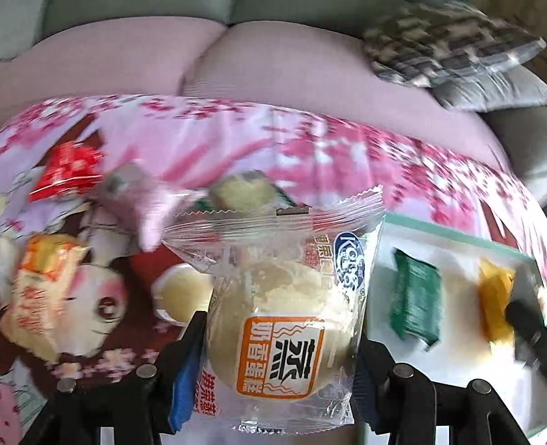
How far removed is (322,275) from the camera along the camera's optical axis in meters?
0.084

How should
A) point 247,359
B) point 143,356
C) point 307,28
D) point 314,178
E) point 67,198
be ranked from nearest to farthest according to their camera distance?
point 247,359 → point 143,356 → point 67,198 → point 314,178 → point 307,28

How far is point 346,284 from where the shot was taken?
0.280 ft

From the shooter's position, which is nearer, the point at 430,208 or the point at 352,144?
the point at 430,208

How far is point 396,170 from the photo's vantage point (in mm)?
341

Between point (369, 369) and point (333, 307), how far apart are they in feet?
0.078

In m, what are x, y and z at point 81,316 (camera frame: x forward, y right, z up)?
(0.175, -0.154, -0.072)

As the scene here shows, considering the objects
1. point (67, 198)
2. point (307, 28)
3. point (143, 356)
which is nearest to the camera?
point (143, 356)

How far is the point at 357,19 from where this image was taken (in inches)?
27.68

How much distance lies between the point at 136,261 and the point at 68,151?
0.407ft

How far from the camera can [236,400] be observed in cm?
8.0

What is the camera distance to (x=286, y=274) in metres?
0.083

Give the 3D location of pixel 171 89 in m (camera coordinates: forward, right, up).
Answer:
(0.441, -0.181, 0.244)

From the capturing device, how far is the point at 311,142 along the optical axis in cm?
34.1

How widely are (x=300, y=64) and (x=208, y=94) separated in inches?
7.46

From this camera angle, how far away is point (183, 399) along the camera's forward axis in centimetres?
6.8

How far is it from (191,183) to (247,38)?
50.2cm

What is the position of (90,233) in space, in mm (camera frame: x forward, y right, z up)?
(216, -166, -6)

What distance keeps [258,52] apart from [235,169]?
1.181ft

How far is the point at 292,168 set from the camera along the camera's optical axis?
305mm

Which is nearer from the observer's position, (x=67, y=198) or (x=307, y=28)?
(x=67, y=198)

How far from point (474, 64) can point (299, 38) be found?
420 millimetres
